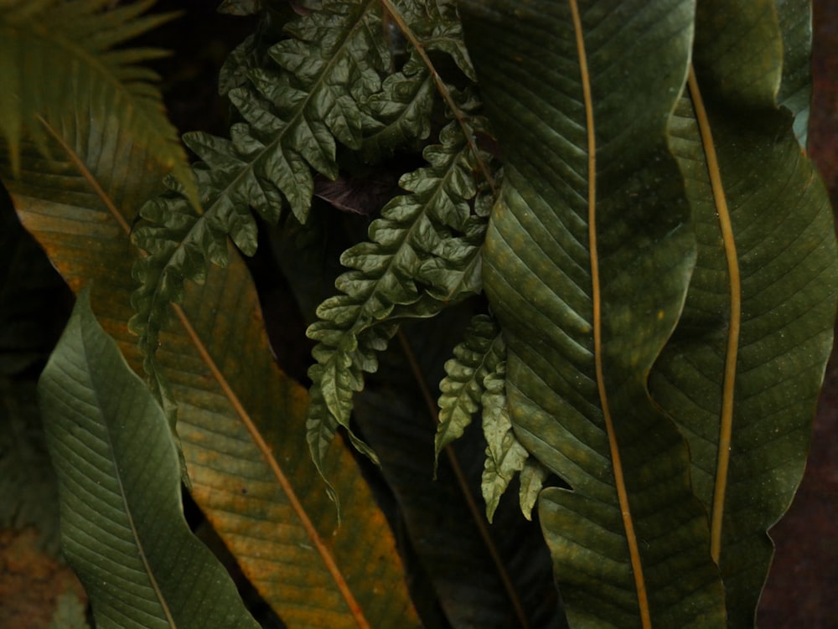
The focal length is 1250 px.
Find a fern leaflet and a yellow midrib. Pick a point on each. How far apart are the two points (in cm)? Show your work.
Fern leaflet: at (395, 280), depth ≈ 44.2 cm
Yellow midrib: at (734, 317), depth ≈ 44.4 cm
Offset across the image ≈ 12.1 cm
Depth offset = 44.4 − 44.2 = 0.2 cm
Distance = √(offset across the image² + depth offset²) = √(12.1² + 0.2²) = 12.1 cm
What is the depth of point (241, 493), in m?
0.499
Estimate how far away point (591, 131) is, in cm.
41.2
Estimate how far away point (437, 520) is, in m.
0.542
